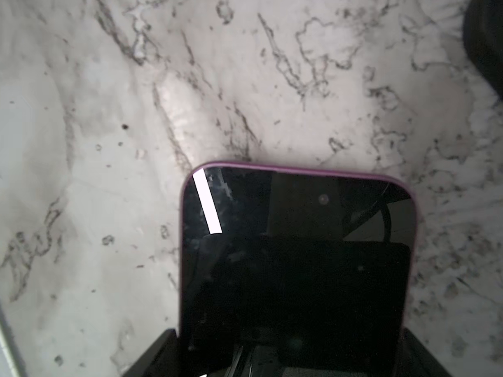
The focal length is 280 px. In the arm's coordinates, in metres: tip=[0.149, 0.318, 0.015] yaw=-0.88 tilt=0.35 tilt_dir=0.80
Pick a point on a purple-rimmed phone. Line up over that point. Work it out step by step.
Purple-rimmed phone: at (298, 229)
Going straight down, the gripper lands at: (284, 346)
Offset right in the picture: about 0.005 m
Offset up in the picture: about 0.039 m
Picture right, in the arm's axes = (cos(yaw), sin(yaw)) = (cos(-0.88), sin(-0.88)) = (0.637, -0.771)
Picture up, in the arm's axes = (-sin(yaw), cos(yaw)) = (0.771, 0.637)
Move = offset right * picture right + offset up * picture up = 0.005 * (0.637, -0.771) + 0.039 * (0.771, 0.637) = (0.033, 0.021) m
New position = tip + move = (0.149, 0.318) + (0.033, 0.021) = (0.182, 0.339) m
Distance to move = sqrt(0.033^2 + 0.021^2) = 0.039 m
Lined up to begin with (within 0.02 m)? 0.039 >= 0.02, so no
